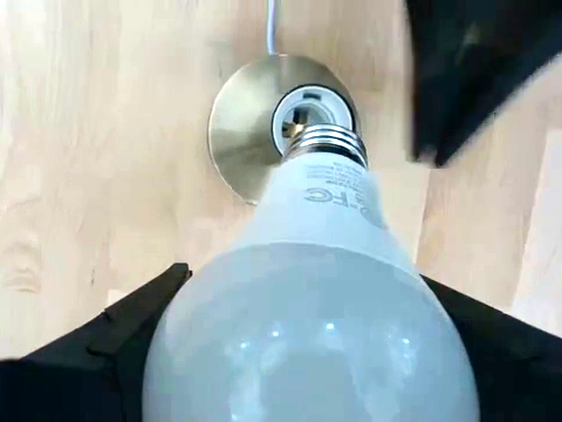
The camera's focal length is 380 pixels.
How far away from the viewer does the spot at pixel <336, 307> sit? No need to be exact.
2 in
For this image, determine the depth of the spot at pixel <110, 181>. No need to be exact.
9 in
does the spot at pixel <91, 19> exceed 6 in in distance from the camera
yes
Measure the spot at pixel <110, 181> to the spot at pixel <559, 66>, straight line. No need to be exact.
12 in
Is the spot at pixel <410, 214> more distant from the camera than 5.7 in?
yes
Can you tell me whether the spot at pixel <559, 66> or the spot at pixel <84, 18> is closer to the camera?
the spot at pixel <84, 18>
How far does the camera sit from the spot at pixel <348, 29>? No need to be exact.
10 in
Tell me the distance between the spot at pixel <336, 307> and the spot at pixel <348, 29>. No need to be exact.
9 in
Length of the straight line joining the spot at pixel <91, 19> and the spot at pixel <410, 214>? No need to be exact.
9 in
